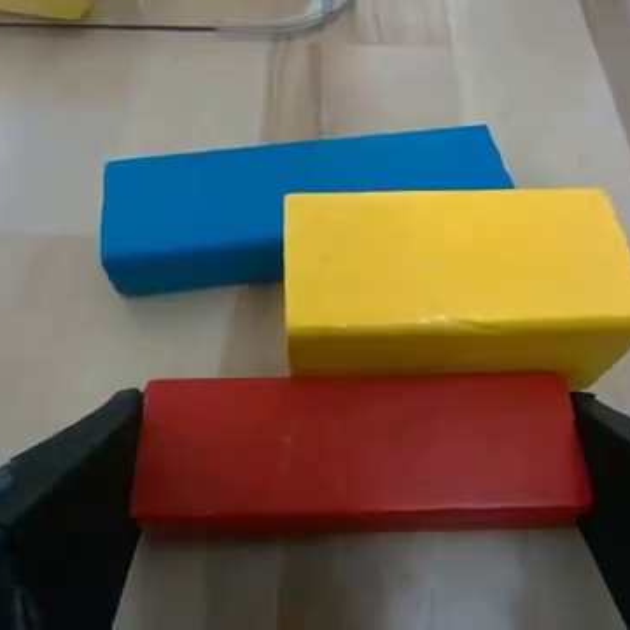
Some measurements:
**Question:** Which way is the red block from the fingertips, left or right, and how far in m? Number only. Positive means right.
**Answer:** -0.003

